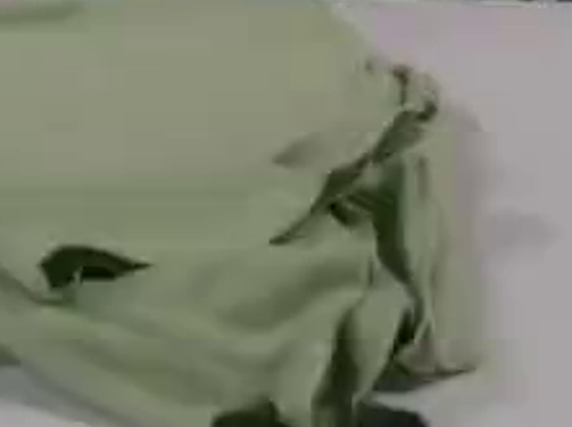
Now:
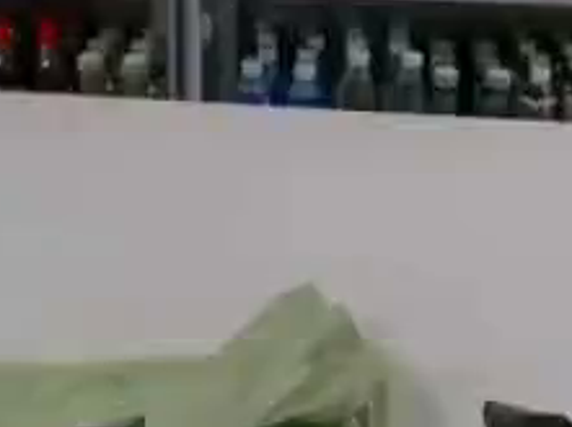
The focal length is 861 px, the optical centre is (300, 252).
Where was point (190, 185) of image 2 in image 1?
[198, 65]
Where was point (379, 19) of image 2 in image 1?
out of view
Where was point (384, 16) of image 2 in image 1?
out of view
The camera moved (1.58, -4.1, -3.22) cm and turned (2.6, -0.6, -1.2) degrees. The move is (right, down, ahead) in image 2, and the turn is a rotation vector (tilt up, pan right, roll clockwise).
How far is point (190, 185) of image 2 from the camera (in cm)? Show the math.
In image 1: (198, 65)
Lens distortion: small
Corrected for the turn = (198, 65) rotated by (-2.6, 0.6, 1.2) degrees = (211, 104)
Shift in y = 104 − 185 = -81 px
Pixels from centre = 104 − 252 = -148 px
Depth = (focal length × move down − pixels from centre × move ahead) / shift = (861 × (-4.1) − (-148) × (-3.22)) / (-81) = (-3530.1 − 476.56) / (-81) = -4006.66 / (-81) = 49.5 cm
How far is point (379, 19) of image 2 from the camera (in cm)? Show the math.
In image 1: out of view, so can't triangulate
Depth by eye ≈ 146.4 cm
